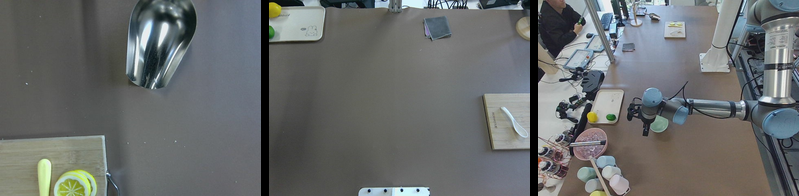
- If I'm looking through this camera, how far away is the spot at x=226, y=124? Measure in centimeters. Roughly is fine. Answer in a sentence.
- The spot at x=226, y=124 sits about 32 centimetres away.
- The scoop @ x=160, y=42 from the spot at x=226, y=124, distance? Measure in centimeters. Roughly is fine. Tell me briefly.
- Looks like 18 centimetres.
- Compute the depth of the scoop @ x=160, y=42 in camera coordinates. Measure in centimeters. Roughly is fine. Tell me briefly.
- About 29 centimetres from the camera.
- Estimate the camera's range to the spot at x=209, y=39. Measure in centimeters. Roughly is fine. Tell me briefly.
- Approximately 31 centimetres.
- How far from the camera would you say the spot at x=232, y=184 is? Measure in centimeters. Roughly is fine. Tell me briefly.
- Looks like 32 centimetres.
